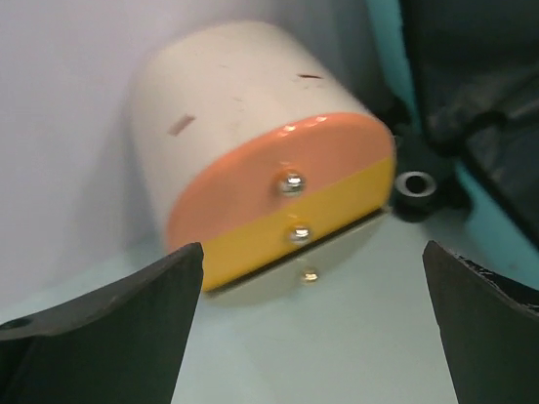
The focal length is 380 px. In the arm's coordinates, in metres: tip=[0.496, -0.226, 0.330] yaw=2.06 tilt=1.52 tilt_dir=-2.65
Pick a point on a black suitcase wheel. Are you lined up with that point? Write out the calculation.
Black suitcase wheel: at (415, 185)
Where the gripper would land if it went straight down: (336, 396)
Error right in the picture ~ 0.113 m
Error up in the picture ~ 0.239 m
Picture right, in the arm's axes = (cos(yaw), sin(yaw)) = (cos(2.06), sin(2.06)) = (-0.470, 0.883)
Picture up, in the arm's axes = (-sin(yaw), cos(yaw)) = (-0.883, -0.470)
Move = error right * picture right + error up * picture up = 0.113 * (-0.470, 0.883) + 0.239 * (-0.883, -0.470) = (-0.264, -0.013) m
Goal = tip + move = (0.496, -0.226) + (-0.264, -0.013) = (0.232, -0.239) m
Distance to move = sqrt((-0.264)**2 + (-0.013)**2) = 0.264 m
Lined up (within 0.02 m)? 0.264 >= 0.02, so no
